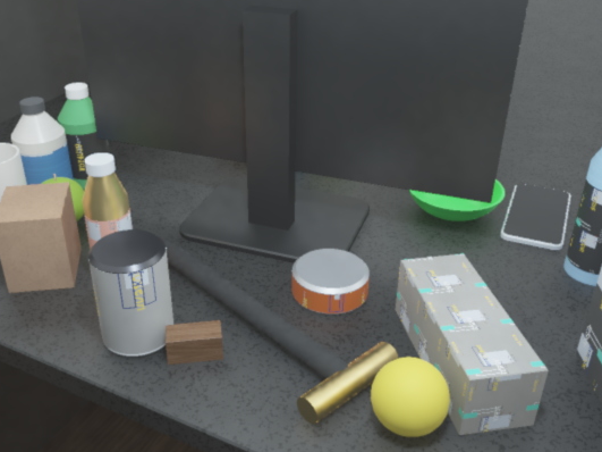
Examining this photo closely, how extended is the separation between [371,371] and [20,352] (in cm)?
35.4

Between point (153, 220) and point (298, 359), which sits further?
point (153, 220)

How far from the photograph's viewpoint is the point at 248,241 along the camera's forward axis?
0.855 metres

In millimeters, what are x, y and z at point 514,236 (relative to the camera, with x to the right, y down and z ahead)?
(266, 13, 878)

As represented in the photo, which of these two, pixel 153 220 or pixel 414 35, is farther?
pixel 153 220

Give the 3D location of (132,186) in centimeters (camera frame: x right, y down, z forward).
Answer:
(-24.6, -5.7, 99.4)

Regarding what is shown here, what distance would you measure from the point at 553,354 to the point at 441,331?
15.0cm

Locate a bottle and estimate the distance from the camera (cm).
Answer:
(81, 131), 94.0 cm

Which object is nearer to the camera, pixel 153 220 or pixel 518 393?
pixel 518 393

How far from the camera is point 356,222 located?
0.899 metres

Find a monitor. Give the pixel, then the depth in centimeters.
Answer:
(306, 78), 79.7 centimeters

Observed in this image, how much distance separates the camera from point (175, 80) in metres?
0.855

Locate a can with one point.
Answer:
(330,281)

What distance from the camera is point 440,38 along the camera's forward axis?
2.382 feet

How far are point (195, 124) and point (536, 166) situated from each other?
1.734 ft

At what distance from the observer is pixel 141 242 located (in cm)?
66.4

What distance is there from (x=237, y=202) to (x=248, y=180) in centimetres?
8.5

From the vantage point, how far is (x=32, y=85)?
1.237 m

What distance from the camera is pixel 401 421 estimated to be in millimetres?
575

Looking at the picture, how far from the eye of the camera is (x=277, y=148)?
824mm
